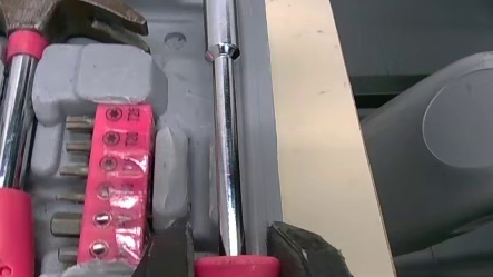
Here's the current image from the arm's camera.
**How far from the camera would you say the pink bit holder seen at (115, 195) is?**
11.2 centimeters

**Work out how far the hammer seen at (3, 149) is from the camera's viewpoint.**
11.8 centimeters

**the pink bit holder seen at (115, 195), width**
1.6 centimeters

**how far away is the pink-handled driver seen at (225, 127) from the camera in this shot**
11.1 centimeters

